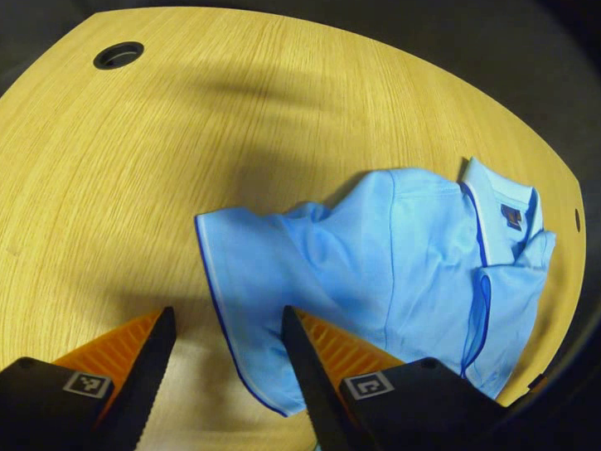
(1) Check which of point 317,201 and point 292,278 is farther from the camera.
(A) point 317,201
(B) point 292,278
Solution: (A)
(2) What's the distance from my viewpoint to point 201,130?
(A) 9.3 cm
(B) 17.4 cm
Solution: (B)
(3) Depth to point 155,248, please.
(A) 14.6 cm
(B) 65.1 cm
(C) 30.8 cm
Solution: (A)
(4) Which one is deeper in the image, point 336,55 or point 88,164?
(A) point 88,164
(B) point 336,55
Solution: (B)
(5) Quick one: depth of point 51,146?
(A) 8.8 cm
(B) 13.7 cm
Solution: (B)
